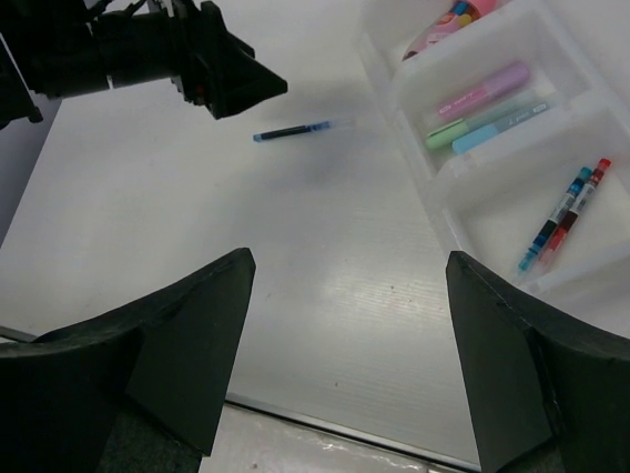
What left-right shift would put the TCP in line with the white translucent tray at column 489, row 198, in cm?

12.5 centimeters to the right

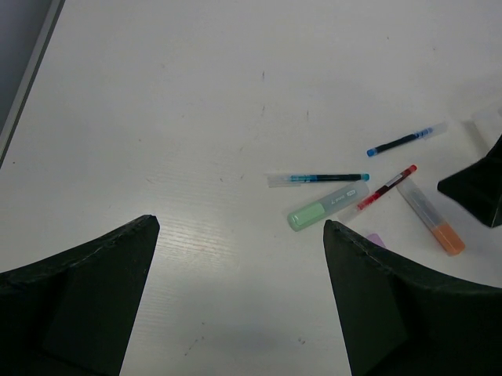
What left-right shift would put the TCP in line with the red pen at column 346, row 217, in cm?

13.0 centimeters to the right

